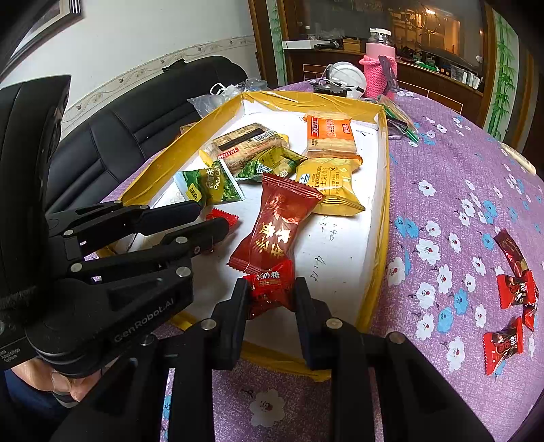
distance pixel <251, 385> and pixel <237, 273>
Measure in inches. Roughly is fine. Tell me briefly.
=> roughly 3 inches
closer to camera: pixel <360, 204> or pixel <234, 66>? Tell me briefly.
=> Pixel <360, 204> sits closer.
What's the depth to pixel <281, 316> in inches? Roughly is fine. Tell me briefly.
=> It's about 5 inches away.
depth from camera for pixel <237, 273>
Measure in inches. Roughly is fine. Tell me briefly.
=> The camera is 6 inches from pixel <237, 273>.
